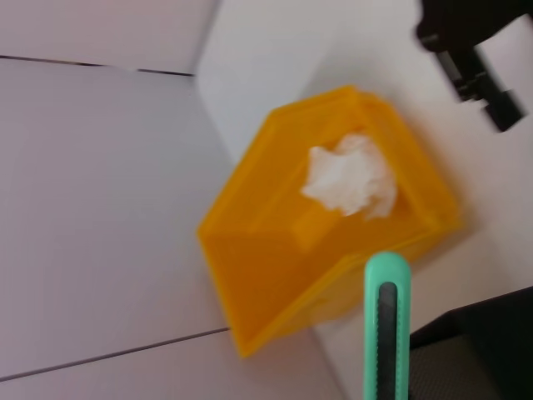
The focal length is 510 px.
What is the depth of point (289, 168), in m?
0.47
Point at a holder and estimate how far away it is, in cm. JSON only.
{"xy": [487, 351], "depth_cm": 27.9}
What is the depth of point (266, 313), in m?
0.49
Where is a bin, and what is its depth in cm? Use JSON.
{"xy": [275, 275], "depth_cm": 52.8}
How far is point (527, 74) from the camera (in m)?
0.35
